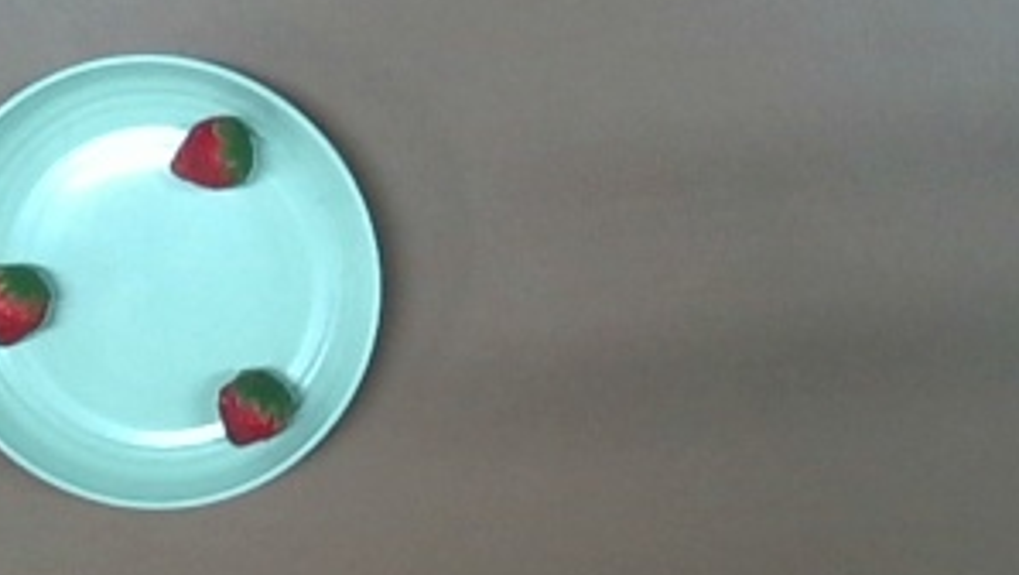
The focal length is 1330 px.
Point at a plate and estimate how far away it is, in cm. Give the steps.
Position in the image: (148, 292)
Endpoints: (152, 56), (152, 508)
Size in the image = 508 − 56 = 452 px
Actual size ≈ 19.9 cm
Depth = focal length × actual size ÷ size in the image = 1330 × 19.9 ÷ 452 = 58.6 cm
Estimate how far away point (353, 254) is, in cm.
57.7
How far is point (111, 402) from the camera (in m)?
0.601
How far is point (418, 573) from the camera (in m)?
0.621
